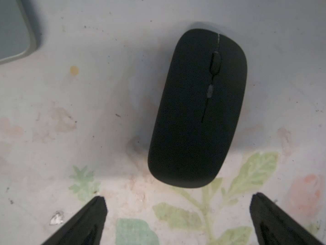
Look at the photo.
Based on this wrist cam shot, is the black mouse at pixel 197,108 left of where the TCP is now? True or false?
False.
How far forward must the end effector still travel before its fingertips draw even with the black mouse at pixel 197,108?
The black mouse at pixel 197,108 is 3 cm ahead.
